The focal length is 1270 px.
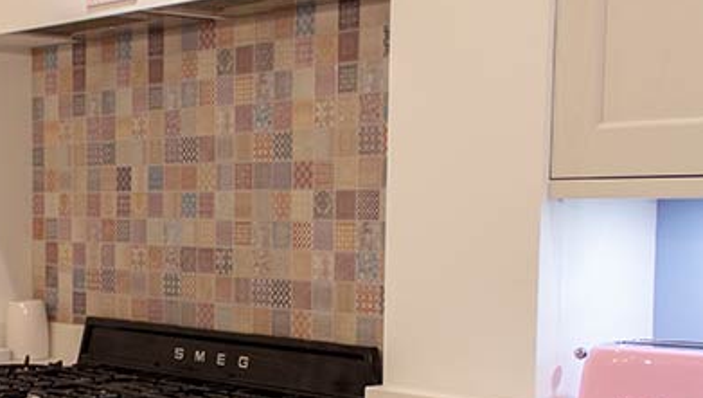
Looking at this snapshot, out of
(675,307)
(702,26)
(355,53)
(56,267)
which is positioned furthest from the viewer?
(56,267)

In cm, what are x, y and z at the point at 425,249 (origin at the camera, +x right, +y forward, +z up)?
(13, 238, -9)

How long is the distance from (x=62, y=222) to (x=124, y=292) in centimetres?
36

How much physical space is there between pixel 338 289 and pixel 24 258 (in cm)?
127

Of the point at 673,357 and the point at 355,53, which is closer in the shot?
the point at 673,357

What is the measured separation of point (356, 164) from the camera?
2936mm

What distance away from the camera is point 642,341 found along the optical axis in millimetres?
2299

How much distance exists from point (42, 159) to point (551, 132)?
2006 mm

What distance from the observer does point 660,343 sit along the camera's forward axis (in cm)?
221

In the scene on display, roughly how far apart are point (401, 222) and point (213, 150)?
0.97 meters

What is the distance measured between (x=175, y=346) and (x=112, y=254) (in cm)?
41

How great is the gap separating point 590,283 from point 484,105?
0.36 m

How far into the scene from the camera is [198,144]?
329 centimetres

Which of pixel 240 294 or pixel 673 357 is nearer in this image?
pixel 673 357

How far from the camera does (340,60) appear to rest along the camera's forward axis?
117 inches

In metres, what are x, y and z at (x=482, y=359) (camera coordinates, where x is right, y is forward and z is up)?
(0.23, 2.27, -0.28)

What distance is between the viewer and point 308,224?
3033 mm

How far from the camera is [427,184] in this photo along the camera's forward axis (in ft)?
7.78

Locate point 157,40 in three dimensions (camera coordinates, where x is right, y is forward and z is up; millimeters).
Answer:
(-515, 3379, 421)

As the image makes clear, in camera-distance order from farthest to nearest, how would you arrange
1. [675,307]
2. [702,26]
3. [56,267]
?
[56,267] > [675,307] > [702,26]

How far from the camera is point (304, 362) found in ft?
9.72

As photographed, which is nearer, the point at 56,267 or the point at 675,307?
the point at 675,307

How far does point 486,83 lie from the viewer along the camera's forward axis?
2269 millimetres
